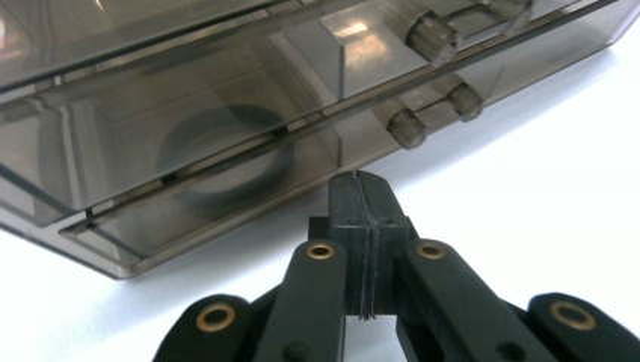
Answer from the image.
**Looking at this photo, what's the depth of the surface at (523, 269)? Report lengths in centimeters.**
10.6 centimeters or so.

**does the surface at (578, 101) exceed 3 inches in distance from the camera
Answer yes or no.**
Yes.

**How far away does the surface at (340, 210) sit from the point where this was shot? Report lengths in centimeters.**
The surface at (340, 210) sits about 7.9 centimeters away.

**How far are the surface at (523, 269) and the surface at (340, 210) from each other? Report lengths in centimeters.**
Looks like 7.0 centimeters.

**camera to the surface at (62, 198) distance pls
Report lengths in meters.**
About 0.070 meters from the camera.

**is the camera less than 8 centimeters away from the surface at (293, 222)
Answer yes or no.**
No.

